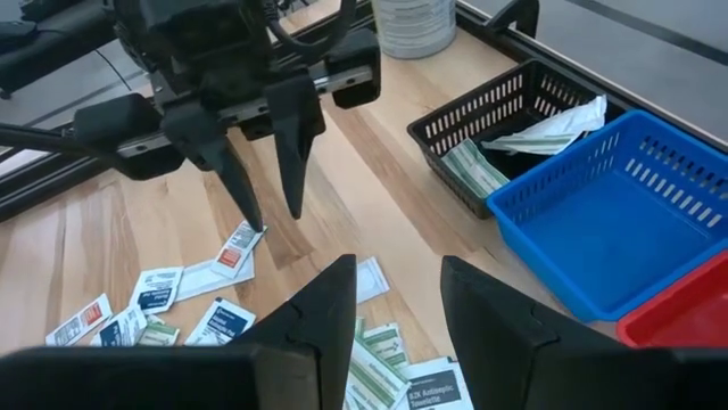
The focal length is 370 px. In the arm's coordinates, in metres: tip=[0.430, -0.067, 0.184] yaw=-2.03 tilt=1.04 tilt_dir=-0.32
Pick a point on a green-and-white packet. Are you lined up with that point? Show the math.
Green-and-white packet: pixel (382, 339)
Where the gripper would land, going straight down: (442, 396)
Offset right in the image ≈ -0.041 m
Offset up in the image ≈ 0.042 m
Image right, in the arm's axes = (cos(yaw), sin(yaw)) = (cos(-2.03), sin(-2.03)) = (-0.443, -0.896)
Image up, in the arm's axes = (-sin(yaw), cos(yaw)) = (0.896, -0.443)
Move = offset right × image right + offset up × image up = -0.041 × (-0.443, -0.896) + 0.042 × (0.896, -0.443) = (0.056, 0.018) m
Goal = tip + move = (0.430, -0.067) + (0.056, 0.018) = (0.486, -0.049) m
Distance to move = √(0.056² + 0.018²) = 0.059 m
Lined up (within 0.02 m)? 0.059 ≥ 0.02, so no
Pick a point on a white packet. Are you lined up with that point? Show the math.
White packet: pixel (157, 283)
Where the gripper would land, going straight down: (442, 396)
Offset right in the image ≈ -0.270 m
Offset up in the image ≈ 0.112 m
Image right, in the arm's axes = (cos(yaw), sin(yaw)) = (cos(-2.03), sin(-2.03)) = (-0.443, -0.896)
Image up, in the arm's axes = (-sin(yaw), cos(yaw)) = (0.896, -0.443)
Move = offset right × image right + offset up × image up = -0.270 × (-0.443, -0.896) + 0.112 × (0.896, -0.443) = (0.220, 0.192) m
Goal = tip + move = (0.430, -0.067) + (0.220, 0.192) = (0.650, 0.125) m
Distance to move = √(0.220² + 0.192²) = 0.292 m
Lined up (within 0.02 m)? 0.292 ≥ 0.02, so no
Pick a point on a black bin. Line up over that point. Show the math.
Black bin: pixel (531, 91)
Where the gripper would land, going straight down: (442, 396)
Offset right in the image ≈ 0.128 m
Offset up in the image ≈ 0.272 m
Image right, in the arm's axes = (cos(yaw), sin(yaw)) = (cos(-2.03), sin(-2.03)) = (-0.443, -0.896)
Image up, in the arm's axes = (-sin(yaw), cos(yaw)) = (0.896, -0.443)
Move = offset right × image right + offset up × image up = 0.128 × (-0.443, -0.896) + 0.272 × (0.896, -0.443) = (0.187, -0.235) m
Goal = tip + move = (0.430, -0.067) + (0.187, -0.235) = (0.617, -0.302) m
Distance to move = √(0.187² + (-0.235)²) = 0.300 m
Already lined up (within 0.02 m)? 0.300 ≥ 0.02, so no
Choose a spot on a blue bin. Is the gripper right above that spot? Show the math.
Blue bin: pixel (612, 215)
Where the gripper would land, going straight down: (442, 396)
Offset right in the image ≈ 0.158 m
Offset up in the image ≈ 0.128 m
Image right, in the arm's axes = (cos(yaw), sin(yaw)) = (cos(-2.03), sin(-2.03)) = (-0.443, -0.896)
Image up, in the arm's axes = (-sin(yaw), cos(yaw)) = (0.896, -0.443)
Move = offset right × image right + offset up × image up = 0.158 × (-0.443, -0.896) + 0.128 × (0.896, -0.443) = (0.045, -0.198) m
Goal = tip + move = (0.430, -0.067) + (0.045, -0.198) = (0.475, -0.265) m
Distance to move = √(0.045² + (-0.198)²) = 0.203 m
Lined up (within 0.02 m)? 0.203 ≥ 0.02, so no
